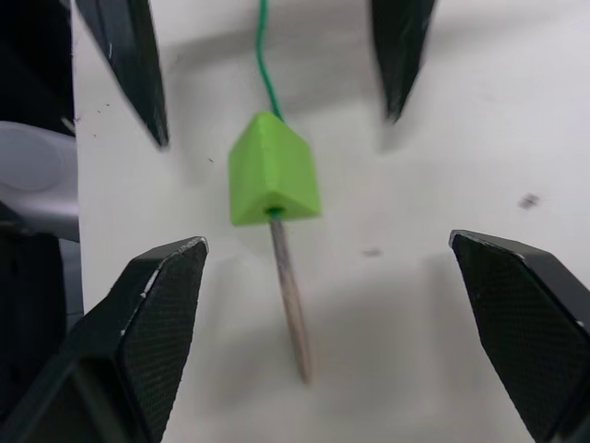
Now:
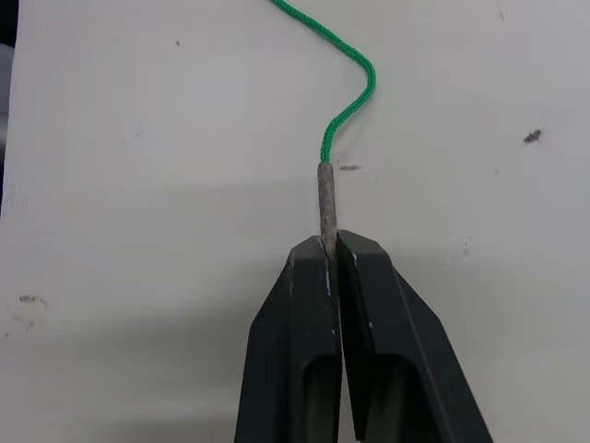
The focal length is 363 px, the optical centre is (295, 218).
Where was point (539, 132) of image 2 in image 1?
[535, 197]
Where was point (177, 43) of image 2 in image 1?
[211, 159]
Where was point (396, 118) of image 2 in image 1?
[406, 201]
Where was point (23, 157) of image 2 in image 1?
[98, 276]
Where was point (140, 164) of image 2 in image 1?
hidden
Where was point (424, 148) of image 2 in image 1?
[433, 225]
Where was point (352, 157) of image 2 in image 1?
[373, 242]
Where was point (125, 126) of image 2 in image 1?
[178, 239]
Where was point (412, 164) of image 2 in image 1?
[425, 241]
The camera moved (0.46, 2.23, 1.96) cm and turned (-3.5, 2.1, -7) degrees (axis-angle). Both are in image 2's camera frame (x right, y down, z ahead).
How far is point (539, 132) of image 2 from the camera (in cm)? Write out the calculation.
Match in image 1: (535, 197)
Lens distortion: small
Corrected for the turn = (535, 197) rotated by (3.5, -2.1, 7) degrees = (519, 204)
Shift in y = 204 − 132 = 72 px
Pixels from centre = 204 − 218 = -14 px
Depth = (focal length × move down − pixels from centre × move ahead) / shift = (363 × 2.23 − (-14) × 1.96) / 72 = (809.49 − (-27.44)) / 72 = 836.93 / 72 = 11.6 cm
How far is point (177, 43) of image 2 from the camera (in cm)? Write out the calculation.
Match in image 1: (211, 159)
Lens distortion: small
Corrected for the turn = (211, 159) rotated by (3.5, -2.1, 7) degrees = (205, 125)
Shift in y = 125 − 43 = 82 px
Pixels from centre = 125 − 218 = -93 px
Depth = (focal length × move down − pixels from centre × move ahead) / shift = (363 × 2.23 − (-93) × 1.96) / 82 = (809.49 − (-182.28)) / 82 = 991.77 / 82 = 12.1 cm
